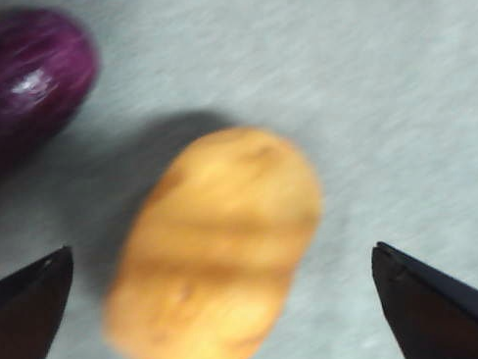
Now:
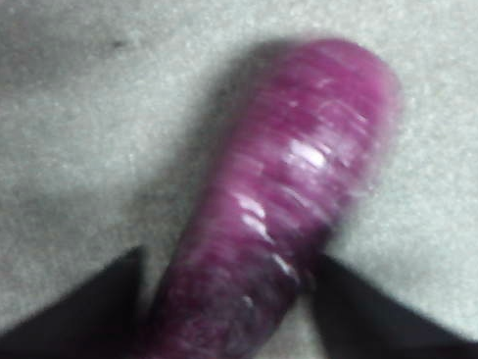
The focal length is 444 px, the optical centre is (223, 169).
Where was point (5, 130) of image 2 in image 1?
out of view
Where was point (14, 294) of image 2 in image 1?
out of view
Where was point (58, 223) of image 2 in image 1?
out of view
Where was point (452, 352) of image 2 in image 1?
on the gripper
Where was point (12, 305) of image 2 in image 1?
out of view
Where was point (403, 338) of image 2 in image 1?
on the gripper
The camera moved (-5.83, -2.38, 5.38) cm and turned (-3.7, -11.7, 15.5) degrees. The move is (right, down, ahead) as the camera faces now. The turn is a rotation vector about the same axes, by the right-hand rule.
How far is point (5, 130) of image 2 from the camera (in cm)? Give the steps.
Same point in image 1: out of view, so can't triangulate
Estimated depth ≈ 15.2 cm
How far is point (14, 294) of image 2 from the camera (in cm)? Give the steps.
Same point in image 1: out of view, so can't triangulate
Estimated depth ≈ 16.3 cm
